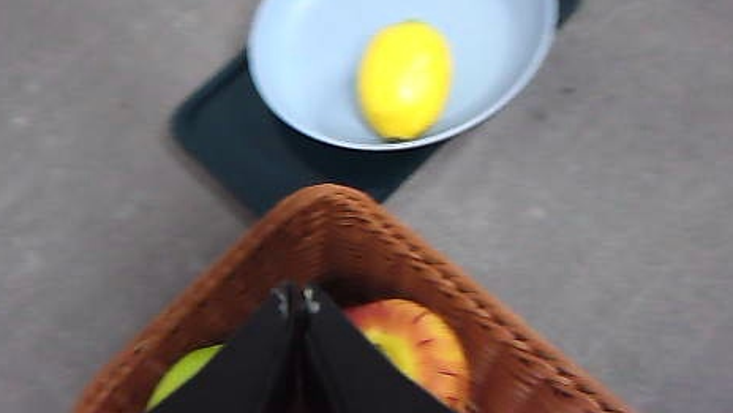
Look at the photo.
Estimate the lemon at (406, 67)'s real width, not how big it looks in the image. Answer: 5.7 centimetres wide.
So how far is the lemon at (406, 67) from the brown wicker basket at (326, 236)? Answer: Best guess: 11.3 centimetres.
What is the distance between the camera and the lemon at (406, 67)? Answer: The lemon at (406, 67) sits about 43.0 centimetres away.
